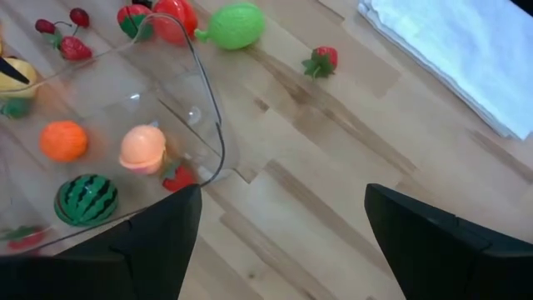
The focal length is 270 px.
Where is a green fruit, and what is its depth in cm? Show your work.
Position in the image: (86, 202)
Opposite edges: (85, 175), (85, 225)
Span in pixels = 225 − 175 = 50 px
Actual span ≈ 5.6 cm
Depth = focal length × actual span ÷ span in pixels = 270 × 5.6 ÷ 50 = 30.2 cm
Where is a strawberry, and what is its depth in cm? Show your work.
Position in the image: (321, 66)
Opposite edges: (303, 64), (337, 59)
Span in pixels = √((337 − 303)² + (64 − 59)²) = 34 px
Actual span ≈ 3.8 cm
Depth = focal length × actual span ÷ span in pixels = 270 × 3.8 ÷ 34 = 30.2 cm
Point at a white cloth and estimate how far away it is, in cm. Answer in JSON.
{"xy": [465, 37], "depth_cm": 30.8}
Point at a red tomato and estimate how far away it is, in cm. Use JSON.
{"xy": [165, 23], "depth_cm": 32.5}
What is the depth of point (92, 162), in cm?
35.9
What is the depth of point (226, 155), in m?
0.34
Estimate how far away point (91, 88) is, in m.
0.37
